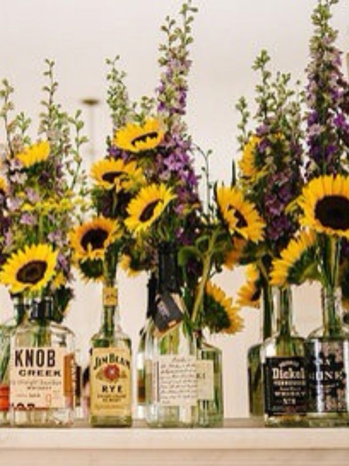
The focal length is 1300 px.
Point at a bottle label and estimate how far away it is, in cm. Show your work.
Pixel: (110, 382)
Opposite edges: (110, 347), (110, 415)
Size in pixels = 415 − 347 = 68 px
Actual size ≈ 11.0 cm
Distance = focal length × actual size ÷ size in pixels = 1300 × 11.0 ÷ 68 = 210.3 cm
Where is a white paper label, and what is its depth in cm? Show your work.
Pixel: (37, 377)
Opposite edges: (35, 408), (40, 347)
Size in pixels = √((40 − 35)² + (408 − 347)²) = 61 px
Actual size ≈ 9.7 cm
Distance = focal length × actual size ÷ size in pixels = 1300 × 9.7 ÷ 61 = 206.7 cm
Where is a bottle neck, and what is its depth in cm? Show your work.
Pixel: (267, 311)
Opposite edges: (265, 339), (267, 283)
Size in pixels = √((267 − 265)² + (339 − 283)²) = 56 px
Actual size ≈ 9.8 cm
Distance = focal length × actual size ÷ size in pixels = 1300 × 9.8 ÷ 56 = 227.5 cm
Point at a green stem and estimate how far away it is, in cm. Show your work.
Pixel: (204, 276)
Opposite edges: (192, 321), (217, 228)
Size in pixels = √((217 − 192)² + (321 − 228)²) = 96 px
Actual size ≈ 16.1 cm
Distance = focal length × actual size ÷ size in pixels = 1300 × 16.1 ÷ 96 = 218.0 cm
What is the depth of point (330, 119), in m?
2.15
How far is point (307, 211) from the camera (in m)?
2.05
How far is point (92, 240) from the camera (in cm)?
217.3
